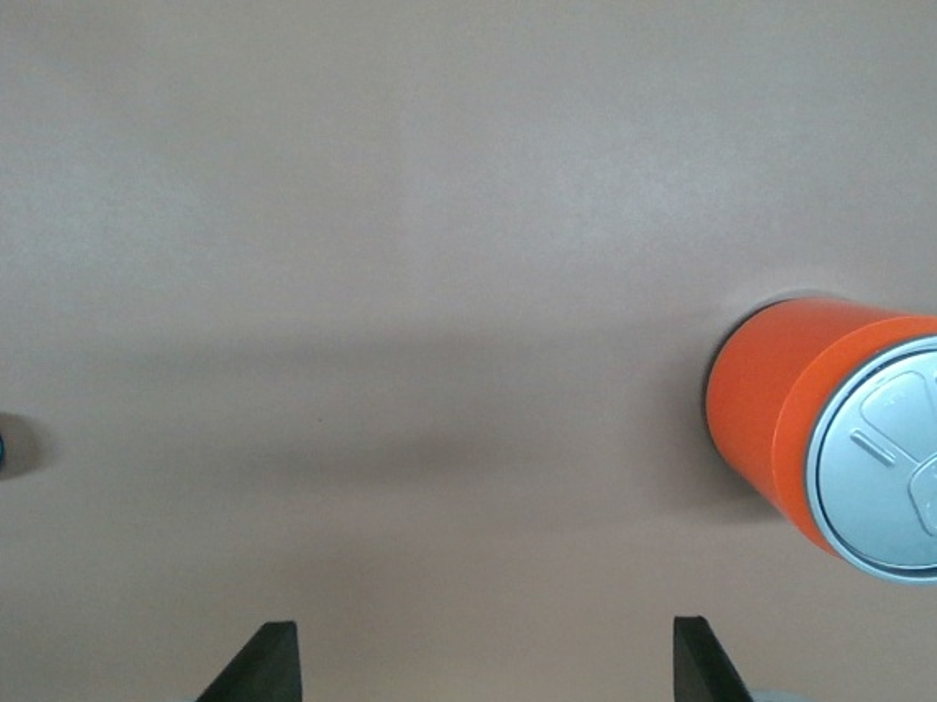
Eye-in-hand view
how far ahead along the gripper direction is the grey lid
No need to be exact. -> 230 millimetres.
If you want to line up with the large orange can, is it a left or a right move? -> Right.
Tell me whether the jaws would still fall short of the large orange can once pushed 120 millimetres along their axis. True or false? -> True.
